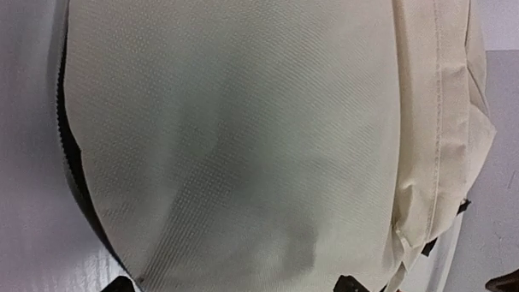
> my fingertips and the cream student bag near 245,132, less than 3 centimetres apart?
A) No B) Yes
A) No
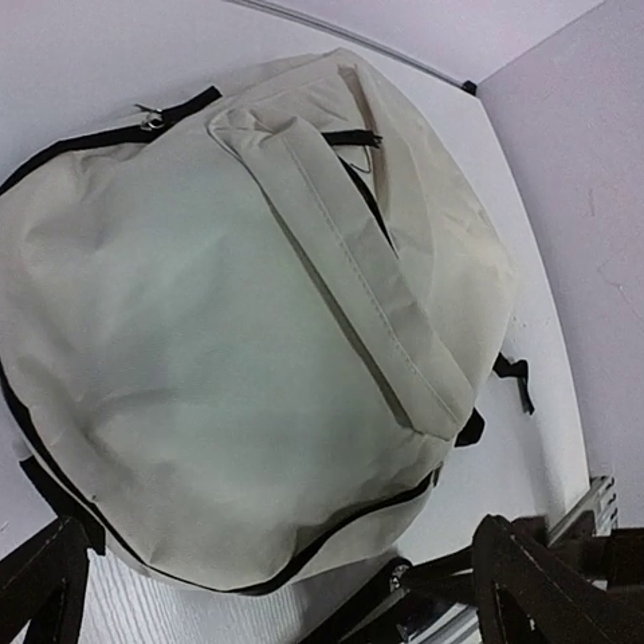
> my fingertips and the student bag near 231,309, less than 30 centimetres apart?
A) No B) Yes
B) Yes
